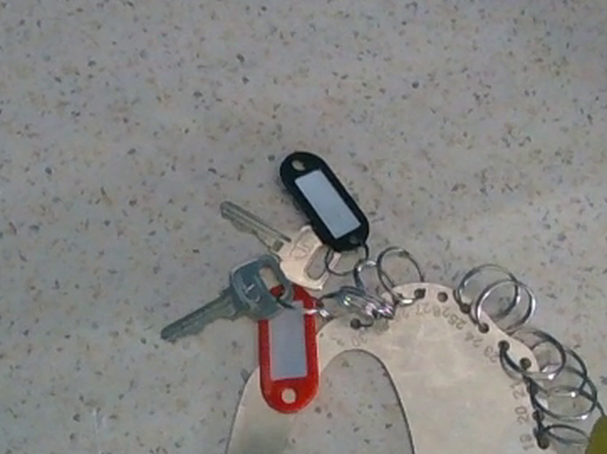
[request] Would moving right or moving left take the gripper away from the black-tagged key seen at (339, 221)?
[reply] Left.
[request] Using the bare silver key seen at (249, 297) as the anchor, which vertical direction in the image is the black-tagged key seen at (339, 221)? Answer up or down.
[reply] Up.
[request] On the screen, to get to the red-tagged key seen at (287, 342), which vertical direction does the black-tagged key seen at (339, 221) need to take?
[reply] Down.
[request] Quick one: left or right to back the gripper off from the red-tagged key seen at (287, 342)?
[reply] Left.
